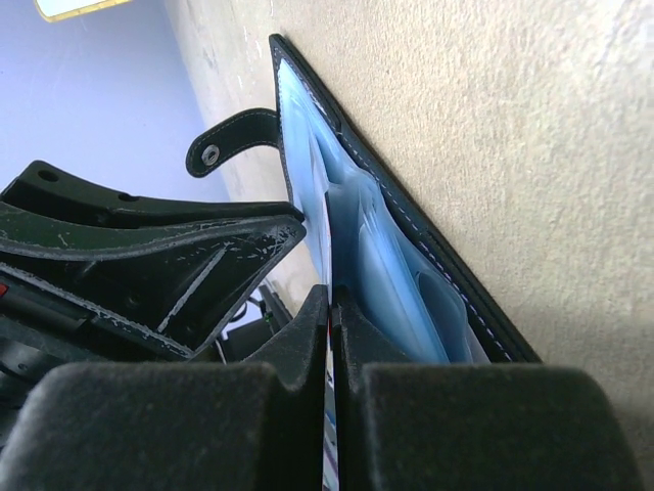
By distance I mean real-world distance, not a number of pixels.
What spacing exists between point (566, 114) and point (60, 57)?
0.704 meters

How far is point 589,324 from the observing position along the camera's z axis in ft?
0.201

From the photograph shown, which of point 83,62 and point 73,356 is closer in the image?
point 73,356

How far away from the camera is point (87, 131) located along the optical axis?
594 millimetres

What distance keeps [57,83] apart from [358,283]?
2.130 feet

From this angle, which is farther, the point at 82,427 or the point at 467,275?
the point at 467,275

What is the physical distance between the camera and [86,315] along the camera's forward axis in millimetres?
161

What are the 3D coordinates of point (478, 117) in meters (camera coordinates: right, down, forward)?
(0.025, -0.023, 0.068)

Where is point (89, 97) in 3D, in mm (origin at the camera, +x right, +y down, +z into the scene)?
(-360, -226, 584)

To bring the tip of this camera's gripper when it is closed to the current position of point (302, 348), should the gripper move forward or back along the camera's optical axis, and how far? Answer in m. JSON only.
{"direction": "back", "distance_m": 0.063}

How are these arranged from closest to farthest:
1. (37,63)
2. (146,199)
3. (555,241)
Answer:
1. (555,241)
2. (146,199)
3. (37,63)

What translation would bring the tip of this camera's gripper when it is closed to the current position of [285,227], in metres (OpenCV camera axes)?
(-0.020, -0.026, 0.029)

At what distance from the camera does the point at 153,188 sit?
2.128 feet

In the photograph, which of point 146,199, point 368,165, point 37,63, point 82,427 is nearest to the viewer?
point 82,427

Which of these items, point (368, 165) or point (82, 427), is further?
point (368, 165)

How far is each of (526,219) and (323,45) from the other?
8.2 cm

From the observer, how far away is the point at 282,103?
0.158 m

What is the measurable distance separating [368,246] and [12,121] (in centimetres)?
67.0

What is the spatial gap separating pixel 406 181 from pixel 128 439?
83 mm

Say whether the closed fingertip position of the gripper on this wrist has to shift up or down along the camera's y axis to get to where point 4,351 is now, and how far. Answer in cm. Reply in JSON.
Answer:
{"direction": "down", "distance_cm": 2.8}

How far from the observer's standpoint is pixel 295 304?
1.222 feet

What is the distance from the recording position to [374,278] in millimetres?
111

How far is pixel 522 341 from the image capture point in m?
0.078

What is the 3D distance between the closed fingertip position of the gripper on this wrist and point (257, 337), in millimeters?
335

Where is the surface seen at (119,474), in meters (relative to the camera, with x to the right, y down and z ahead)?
(-0.016, 0.016, 0.029)

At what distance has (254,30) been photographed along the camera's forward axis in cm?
17.8

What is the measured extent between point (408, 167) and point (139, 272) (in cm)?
12.8
